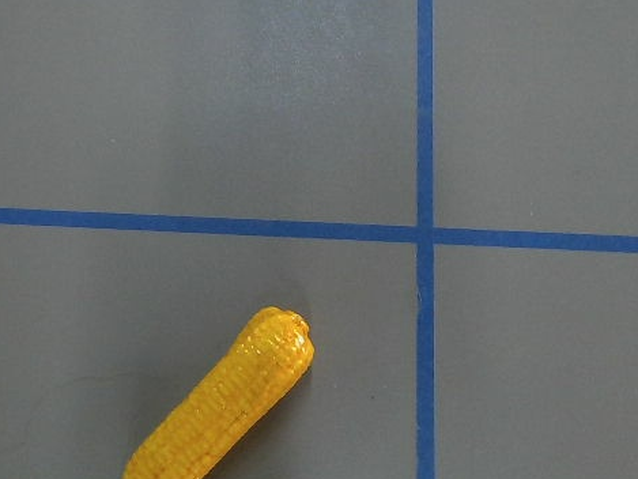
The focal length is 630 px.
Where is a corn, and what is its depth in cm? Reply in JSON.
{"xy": [271, 355], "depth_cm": 32.8}
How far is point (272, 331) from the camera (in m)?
0.333
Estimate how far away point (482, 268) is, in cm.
37.6
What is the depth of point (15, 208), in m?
0.393
